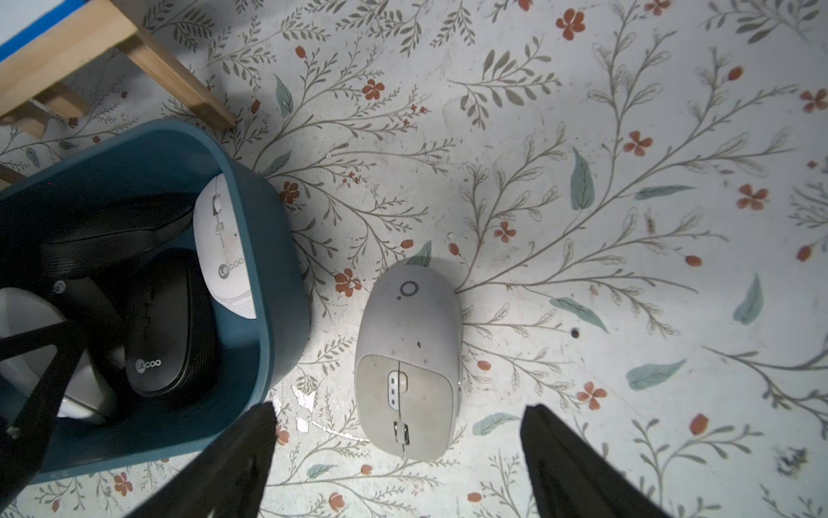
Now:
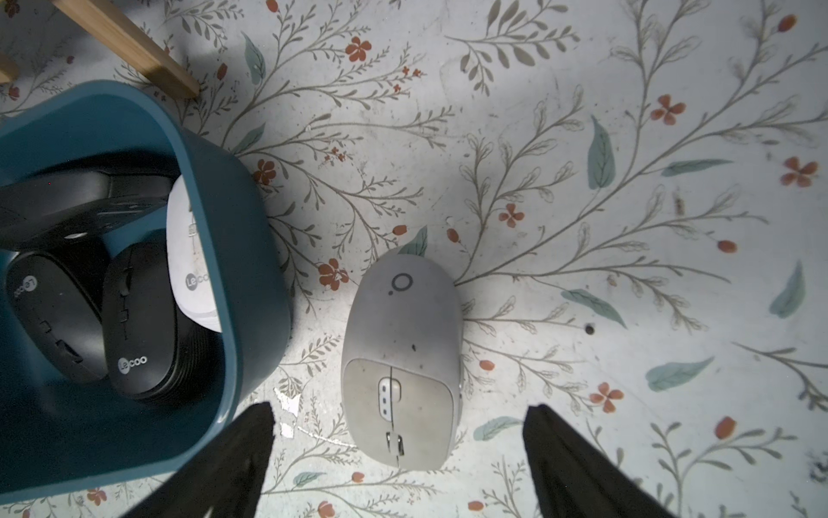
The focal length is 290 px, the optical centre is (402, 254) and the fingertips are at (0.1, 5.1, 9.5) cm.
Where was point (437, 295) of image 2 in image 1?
[439, 300]
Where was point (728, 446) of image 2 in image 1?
[702, 442]
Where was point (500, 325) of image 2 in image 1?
[496, 329]
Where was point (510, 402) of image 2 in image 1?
[505, 399]
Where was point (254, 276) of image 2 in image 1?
[282, 282]
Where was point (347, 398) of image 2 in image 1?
[359, 391]
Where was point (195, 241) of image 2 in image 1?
[222, 237]
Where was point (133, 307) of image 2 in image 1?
[154, 315]
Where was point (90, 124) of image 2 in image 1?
[149, 152]
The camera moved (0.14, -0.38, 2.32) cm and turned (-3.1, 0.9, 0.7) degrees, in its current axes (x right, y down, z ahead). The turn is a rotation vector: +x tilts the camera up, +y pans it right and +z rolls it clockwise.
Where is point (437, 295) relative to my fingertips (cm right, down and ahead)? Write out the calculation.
Same point in image 1: (439, 300)
Lens distortion: small, but non-square pixels can throw off triangulation
Depth: about 14.7 cm
Right of the camera: about 1.7 cm
Down from the camera: about 1.9 cm
Offset = (right, down, depth) - fingertips = (1.7, 1.9, 14.7) - (0.1, 5.1, 9.5) = (1.6, -3.2, 5.2) cm
Between the fingers? no
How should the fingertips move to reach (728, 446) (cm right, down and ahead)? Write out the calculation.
Same point in image 1: (702, 442)
Lens distortion: small
Corrected for the turn = (702, 442) rotated by (3.1, -0.9, -0.7) degrees = (685, 414)
Shift in x = 685 - 728 = -43 px
Pixels from centre = 685 - 402 = 283 px
Depth = (focal length * move right - pixels from centre * move ahead) / shift = (290 * 0.14 - 283 * 2.32) / (-43) = (40.6 - 656.56) / (-43) = -615.96 / (-43) = 14.3 cm
Right of the camera: about 16.1 cm
Down from the camera: about 8.9 cm
Offset = (right, down, depth) - fingertips = (16.1, 8.9, 14.3) - (0.1, 5.1, 9.5) = (16.0, 3.8, 4.8) cm
Between the fingers? no
